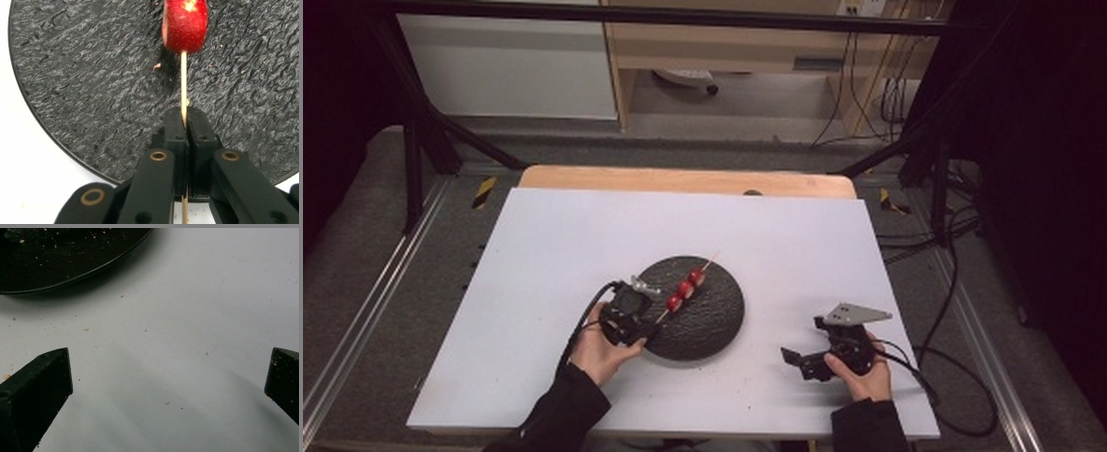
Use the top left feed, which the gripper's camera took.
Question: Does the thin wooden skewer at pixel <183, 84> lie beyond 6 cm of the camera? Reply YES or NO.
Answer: YES

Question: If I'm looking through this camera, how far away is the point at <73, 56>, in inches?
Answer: 4.7 in

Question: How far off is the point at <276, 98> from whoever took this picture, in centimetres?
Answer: 12.0 cm

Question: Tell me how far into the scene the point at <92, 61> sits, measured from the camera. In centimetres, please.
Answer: 12.2 cm

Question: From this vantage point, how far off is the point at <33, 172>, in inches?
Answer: 4.7 in

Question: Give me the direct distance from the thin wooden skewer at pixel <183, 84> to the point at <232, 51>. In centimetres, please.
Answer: 6.2 cm

